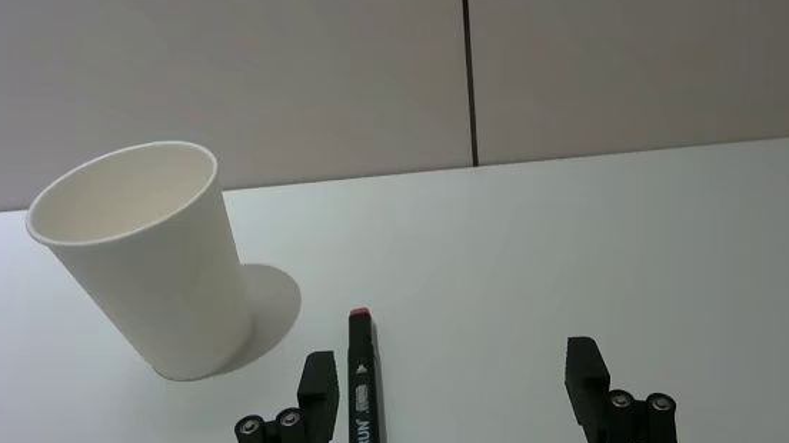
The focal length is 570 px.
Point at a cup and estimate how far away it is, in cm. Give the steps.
Pixel: (189, 319)
Endpoints: (90, 160), (249, 333)
Size in pixels = √((249 − 90)² + (333 − 160)²) = 235 px
Actual size ≈ 12.4 cm
Distance = focal length × actual size ÷ size in pixels = 570 × 12.4 ÷ 235 = 30.1 cm
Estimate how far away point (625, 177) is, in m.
0.411
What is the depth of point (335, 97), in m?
0.414
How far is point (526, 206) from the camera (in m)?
0.400
